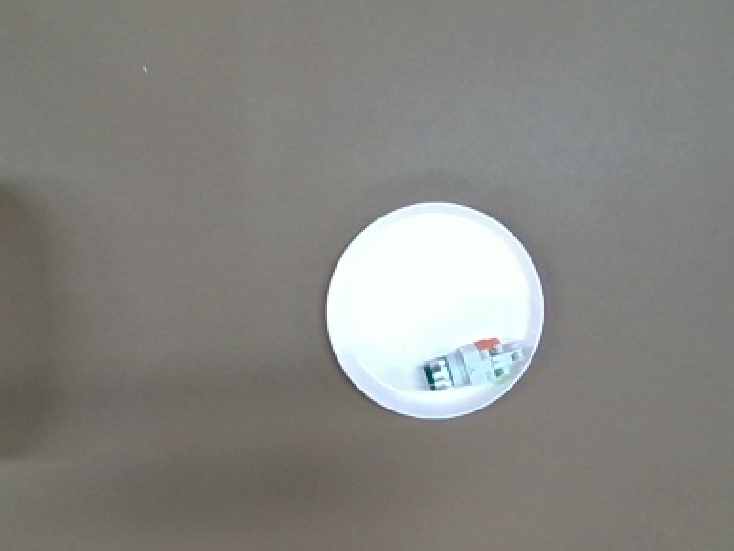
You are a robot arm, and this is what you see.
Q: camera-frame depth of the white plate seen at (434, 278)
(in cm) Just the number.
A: 63.6
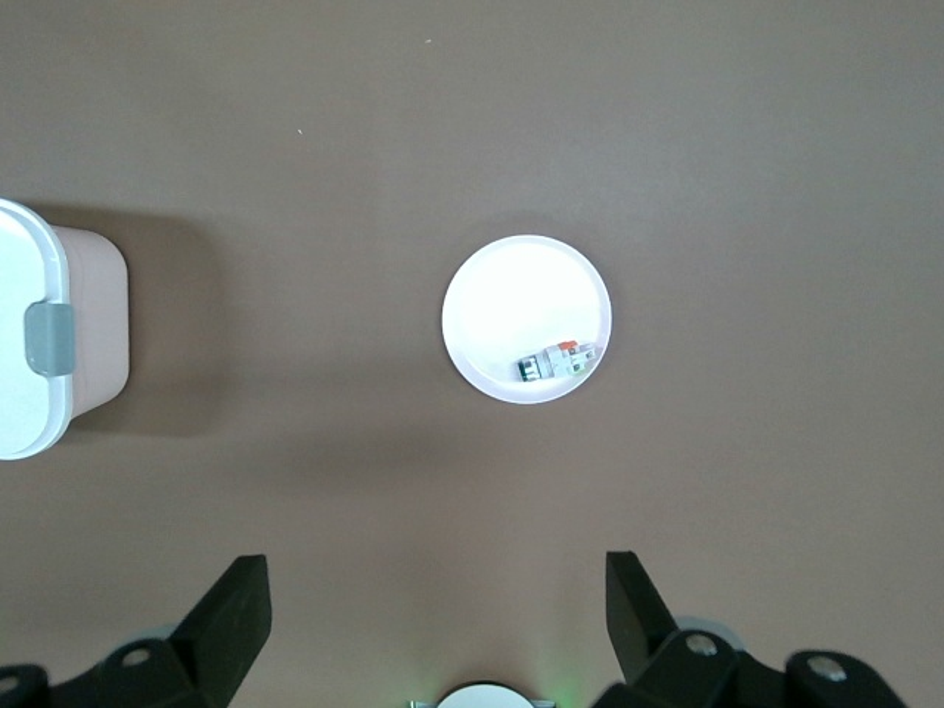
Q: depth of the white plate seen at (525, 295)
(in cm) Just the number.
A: 63.2
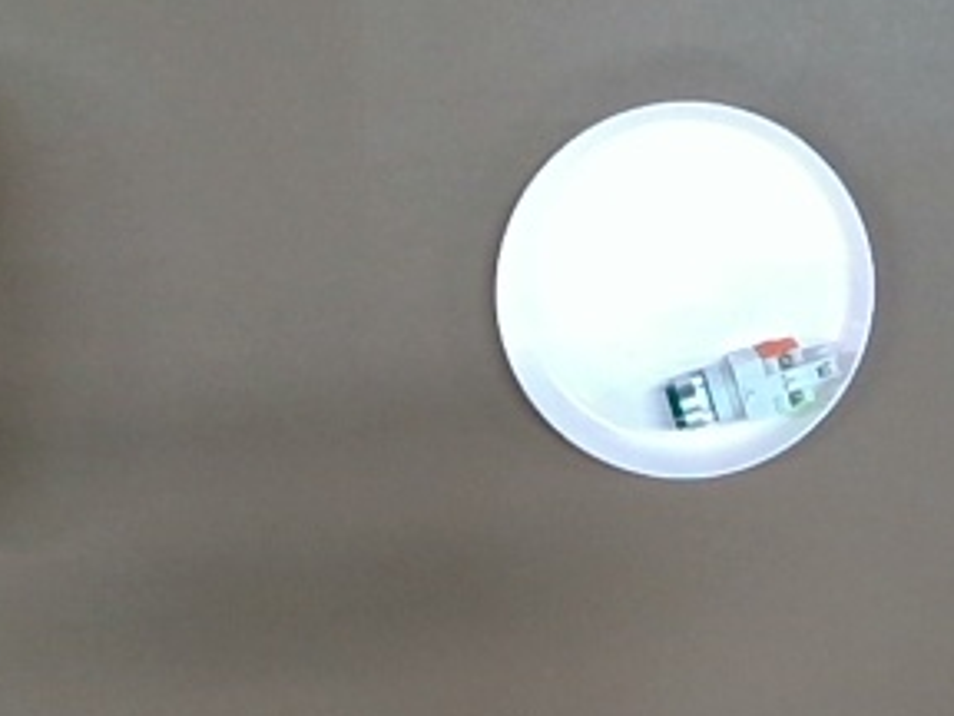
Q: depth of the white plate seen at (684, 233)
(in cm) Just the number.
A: 63.6
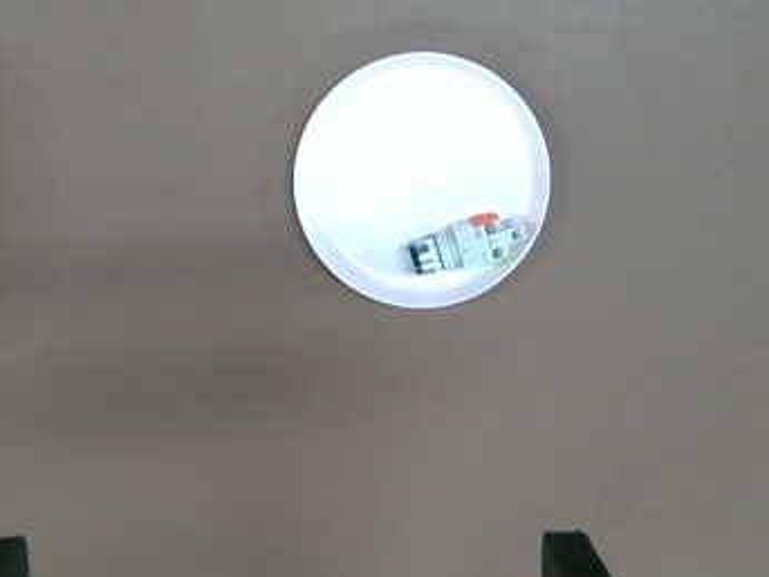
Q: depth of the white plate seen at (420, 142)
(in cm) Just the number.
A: 63.5
